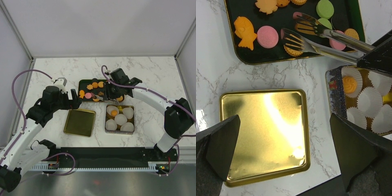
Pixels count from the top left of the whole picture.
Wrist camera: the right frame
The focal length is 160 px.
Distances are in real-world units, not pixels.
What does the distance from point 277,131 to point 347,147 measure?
0.769ft

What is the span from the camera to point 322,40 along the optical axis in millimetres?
375

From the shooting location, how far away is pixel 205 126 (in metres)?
0.281

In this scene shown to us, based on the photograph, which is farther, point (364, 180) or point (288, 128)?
point (288, 128)

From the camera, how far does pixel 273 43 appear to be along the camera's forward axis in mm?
324

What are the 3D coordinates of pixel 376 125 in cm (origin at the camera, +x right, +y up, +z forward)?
(20.0, -6.7, 39.7)

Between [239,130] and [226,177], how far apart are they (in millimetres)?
193

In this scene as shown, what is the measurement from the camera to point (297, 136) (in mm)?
346

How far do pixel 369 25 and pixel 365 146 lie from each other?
0.453 meters

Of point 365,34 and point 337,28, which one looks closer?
point 337,28

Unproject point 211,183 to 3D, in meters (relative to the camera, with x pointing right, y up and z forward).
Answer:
(-0.049, -0.050, 0.091)

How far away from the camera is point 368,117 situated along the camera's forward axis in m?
0.382

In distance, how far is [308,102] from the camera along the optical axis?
1.187 ft

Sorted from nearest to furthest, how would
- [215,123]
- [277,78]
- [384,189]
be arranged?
[384,189]
[215,123]
[277,78]

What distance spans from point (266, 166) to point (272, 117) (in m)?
0.099

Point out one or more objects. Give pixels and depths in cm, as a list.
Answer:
- gold lid (263, 134): 31.8 cm
- pink cookie (267, 36): 31.9 cm
- tin (331, 100): 37.1 cm
- orange fish (244, 32): 29.5 cm

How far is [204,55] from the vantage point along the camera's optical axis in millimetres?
283

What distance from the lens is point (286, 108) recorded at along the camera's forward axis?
13.32 inches
